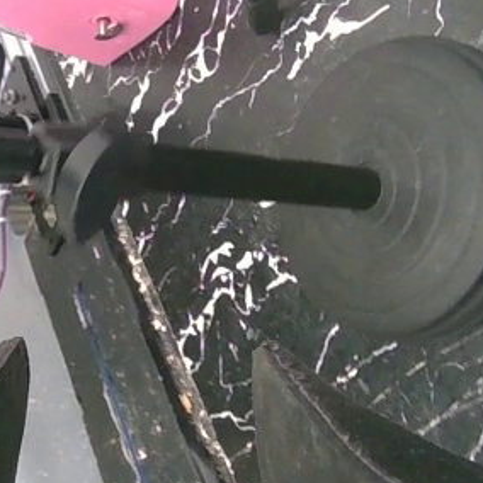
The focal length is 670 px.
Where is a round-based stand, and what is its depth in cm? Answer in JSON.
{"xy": [482, 194], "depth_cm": 22.0}
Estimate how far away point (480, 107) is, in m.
0.22
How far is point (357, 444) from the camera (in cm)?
8.7
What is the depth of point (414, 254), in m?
0.24
